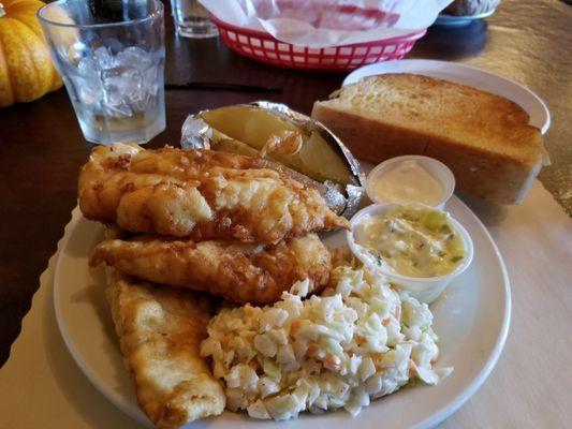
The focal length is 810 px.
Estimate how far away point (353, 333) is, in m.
0.370
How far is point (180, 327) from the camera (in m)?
0.382
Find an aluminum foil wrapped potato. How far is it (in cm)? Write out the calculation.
Location: (282, 148)
Endpoints: (190, 116), (364, 182)
Size in the image = √((364 − 190)² + (182 − 116)²) = 186 px
Physical size ≈ 10.9 cm
Depth = focal length × physical size ÷ size in the image = 810 × 10.9 ÷ 186 = 47.5 cm
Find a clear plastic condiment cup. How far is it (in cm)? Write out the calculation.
Location: (406, 281)
Endpoints: (349, 231), (455, 277)
Size in the image = √((455 − 349)² + (277 − 231)²) = 116 px
Physical size ≈ 6.0 cm
Depth = focal length × physical size ÷ size in the image = 810 × 6.0 ÷ 116 = 41.9 cm
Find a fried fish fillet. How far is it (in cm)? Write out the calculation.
Location: (200, 195)
Endpoints: (79, 180), (348, 223)
Size in the image = √((348 − 79)² + (223 − 180)²) = 272 px
Physical size ≈ 13.6 cm
Depth = focal length × physical size ÷ size in the image = 810 × 13.6 ÷ 272 = 40.5 cm
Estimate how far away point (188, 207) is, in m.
0.392
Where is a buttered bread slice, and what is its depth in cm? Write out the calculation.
Location: (439, 130)
Endpoints: (317, 102), (546, 162)
Size in the image = √((546 − 317)² + (162 − 102)²) = 237 px
Physical size ≈ 15.7 cm
Depth = focal length × physical size ÷ size in the image = 810 × 15.7 ÷ 237 = 53.7 cm
